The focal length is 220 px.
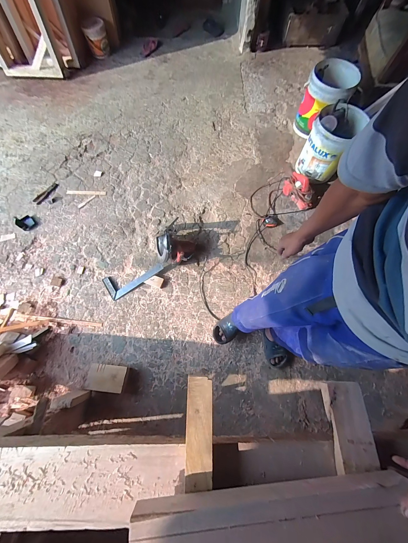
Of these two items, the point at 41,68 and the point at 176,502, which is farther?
the point at 41,68

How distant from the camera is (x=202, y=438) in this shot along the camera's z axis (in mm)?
464

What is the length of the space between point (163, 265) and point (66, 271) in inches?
23.53

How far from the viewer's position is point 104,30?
1.740m

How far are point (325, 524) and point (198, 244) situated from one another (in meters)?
1.224

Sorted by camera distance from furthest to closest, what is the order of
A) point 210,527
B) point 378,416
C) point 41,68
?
point 41,68 → point 378,416 → point 210,527

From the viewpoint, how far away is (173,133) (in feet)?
5.551

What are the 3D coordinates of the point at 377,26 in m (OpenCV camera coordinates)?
(1.217, -1.722, 1.529)

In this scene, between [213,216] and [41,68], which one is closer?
[213,216]

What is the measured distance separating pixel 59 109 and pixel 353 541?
259.0 cm

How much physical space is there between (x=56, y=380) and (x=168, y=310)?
67.6 cm

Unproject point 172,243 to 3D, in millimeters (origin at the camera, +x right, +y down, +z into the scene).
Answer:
(-190, -173, 1310)

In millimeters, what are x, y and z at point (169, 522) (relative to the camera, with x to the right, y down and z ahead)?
(-59, 428, 369)

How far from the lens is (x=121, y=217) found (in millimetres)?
1438

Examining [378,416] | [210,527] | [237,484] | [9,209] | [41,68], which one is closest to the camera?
[210,527]

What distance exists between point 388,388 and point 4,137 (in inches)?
116.55

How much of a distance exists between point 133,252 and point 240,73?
6.209 feet

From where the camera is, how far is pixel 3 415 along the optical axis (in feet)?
3.424

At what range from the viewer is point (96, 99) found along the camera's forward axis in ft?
5.719

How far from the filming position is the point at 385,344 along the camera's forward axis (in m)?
0.379

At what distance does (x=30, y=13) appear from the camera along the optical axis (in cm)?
158.8

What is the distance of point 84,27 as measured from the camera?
5.626 ft

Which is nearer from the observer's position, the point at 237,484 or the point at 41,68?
the point at 237,484
